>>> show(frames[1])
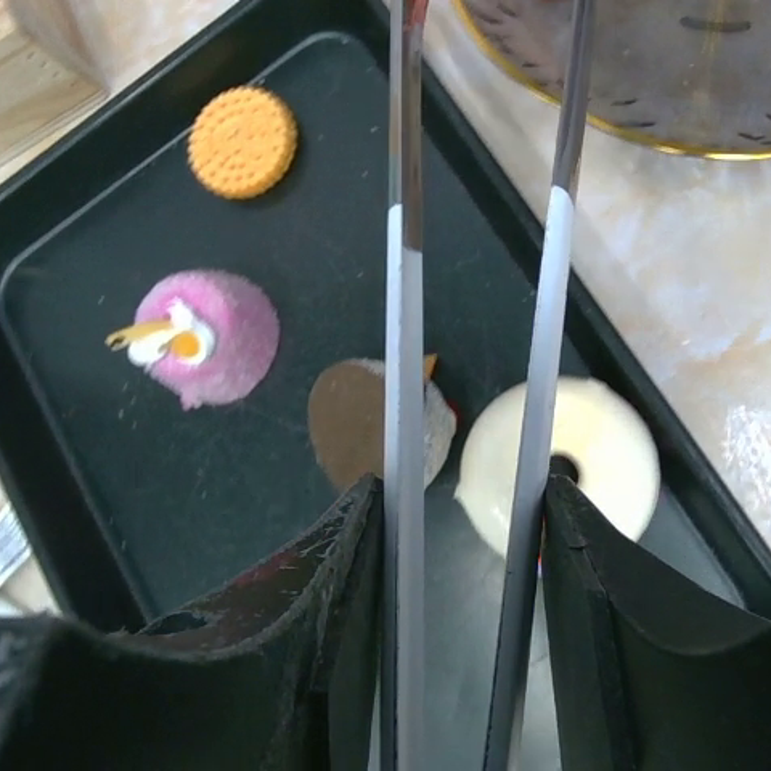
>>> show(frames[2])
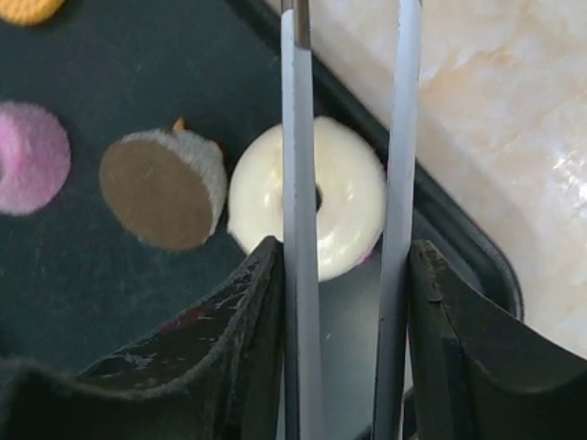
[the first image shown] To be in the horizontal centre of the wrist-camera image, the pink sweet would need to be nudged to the right.
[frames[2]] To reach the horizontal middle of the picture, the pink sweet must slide right.
